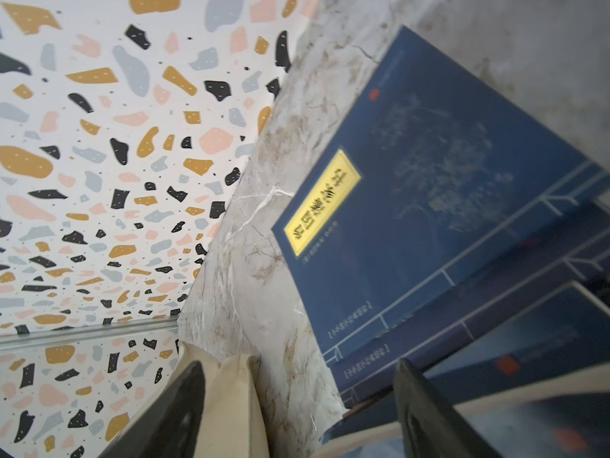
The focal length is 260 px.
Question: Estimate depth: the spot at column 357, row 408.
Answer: 0.184 m from the camera.

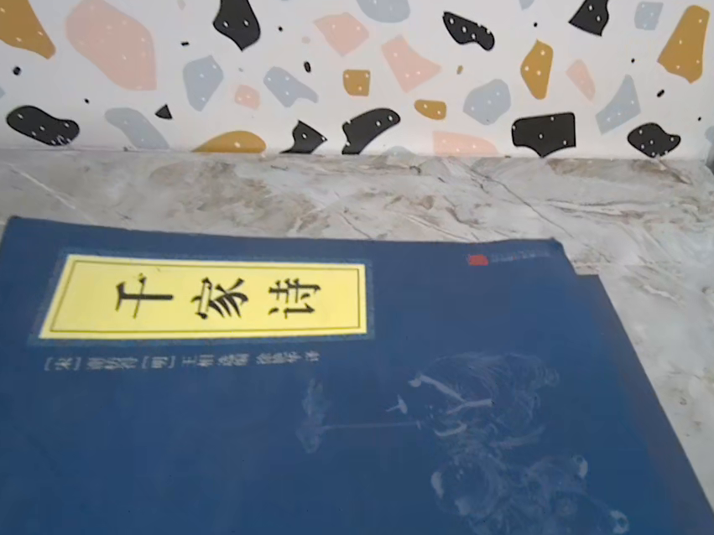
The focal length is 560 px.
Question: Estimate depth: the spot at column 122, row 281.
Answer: 0.198 m from the camera.

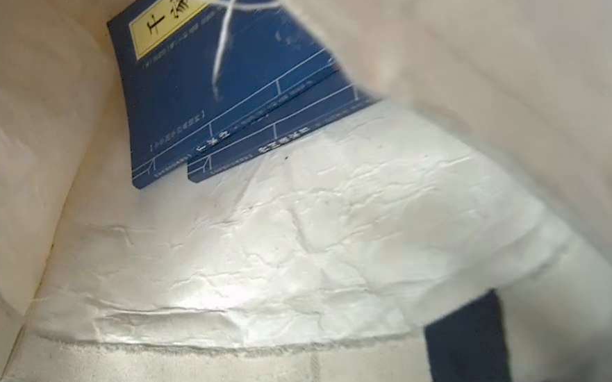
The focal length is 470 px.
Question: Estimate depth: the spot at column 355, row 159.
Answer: 0.233 m from the camera.

